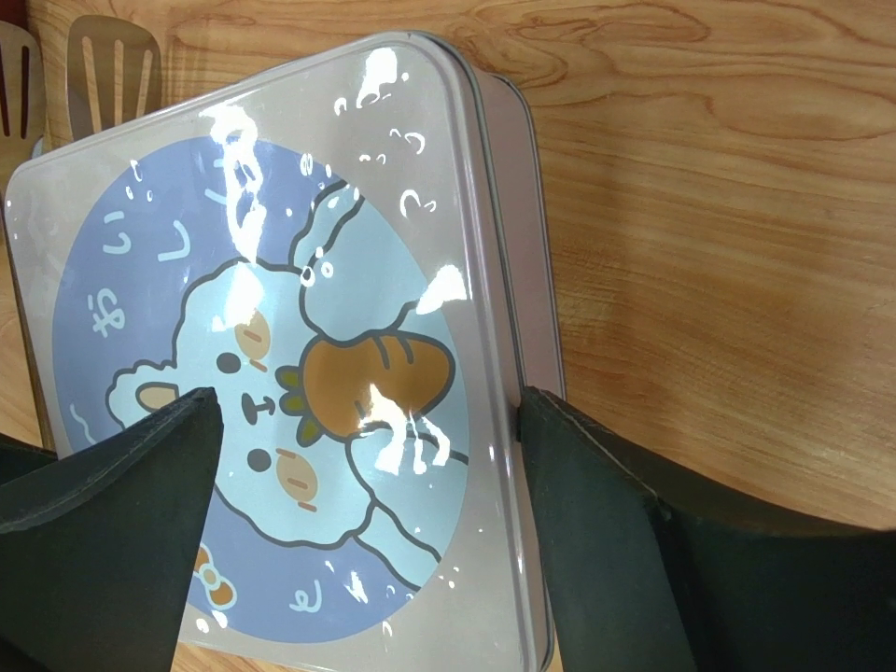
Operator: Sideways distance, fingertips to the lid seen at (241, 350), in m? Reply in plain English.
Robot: 0.037 meters left to line up with the lid seen at (241, 350).
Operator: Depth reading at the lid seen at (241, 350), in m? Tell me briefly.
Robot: Close to 0.181 meters.
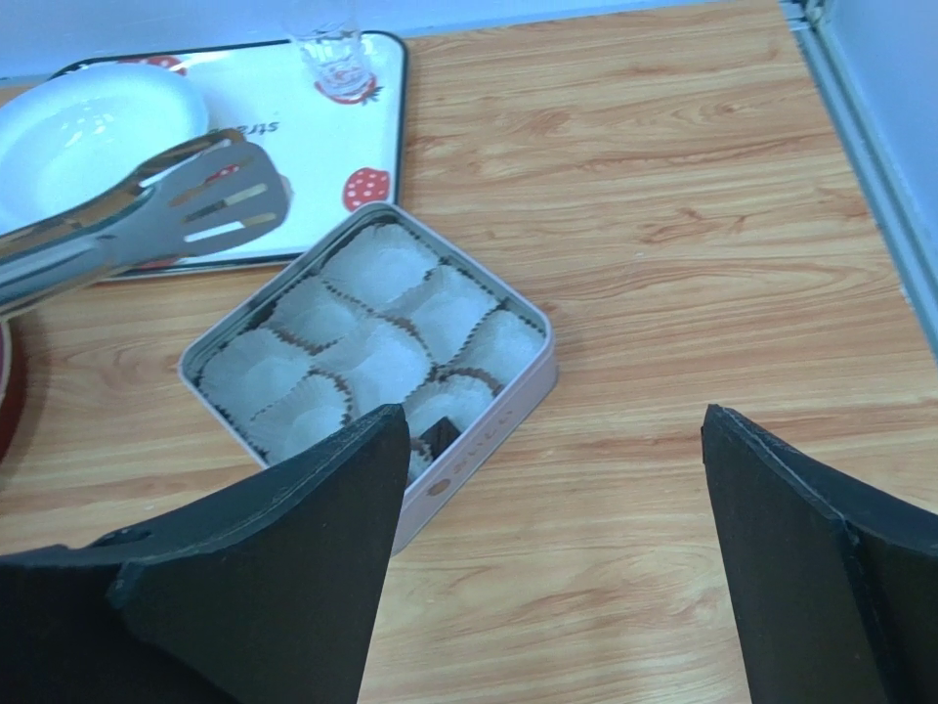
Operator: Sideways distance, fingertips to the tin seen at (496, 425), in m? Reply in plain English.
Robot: 0.036 meters left to line up with the tin seen at (496, 425).
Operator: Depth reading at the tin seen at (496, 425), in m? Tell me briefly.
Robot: Close to 0.397 meters.
